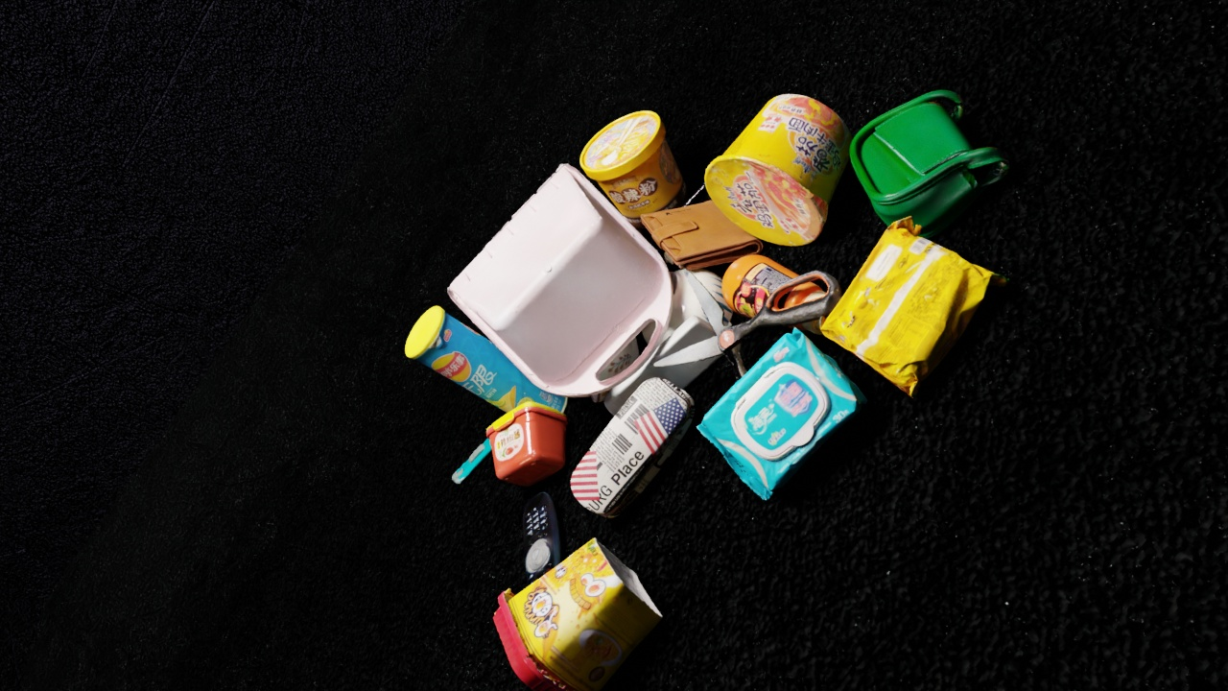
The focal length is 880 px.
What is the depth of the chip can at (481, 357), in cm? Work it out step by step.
Edges: (421, 315), (563, 412)
Physical size parallel to the image plane: about 21.8 cm
Size in pixels = sqrt((563 - 421)^2 + (412 - 315)^2) = 172 px
Depth = focal length * physical size / size in pixels = 880 * 21.8 / 172 = 111.5 cm
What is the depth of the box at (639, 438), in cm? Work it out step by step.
Edges: (678, 387), (586, 509)
Physical size parallel to the image plane: about 16.2 cm
Size in pixels = sqrt((678 - 586)^2 + (509 - 387)^2) = 153 px
Depth = focal length * physical size / size in pixels = 880 * 16.2 / 153 = 93.2 cm
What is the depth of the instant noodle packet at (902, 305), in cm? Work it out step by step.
Edges: (949, 249), (867, 364)
Physical size parallel to the image plane: about 12.2 cm
Size in pixels = sqrt((949 - 867)^2 + (364 - 249)^2) = 141 px
Depth = focal length * physical size / size in pixels = 880 * 12.2 / 141 = 76.1 cm
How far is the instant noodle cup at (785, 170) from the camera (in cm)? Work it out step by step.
Edges: (840, 117), (738, 226)
Physical size parallel to the image plane: about 15.9 cm
Size in pixels = sqrt((840 - 738)^2 + (226 - 117)^2) = 149 px
Depth = focal length * physical size / size in pixels = 880 * 15.9 / 149 = 93.9 cm
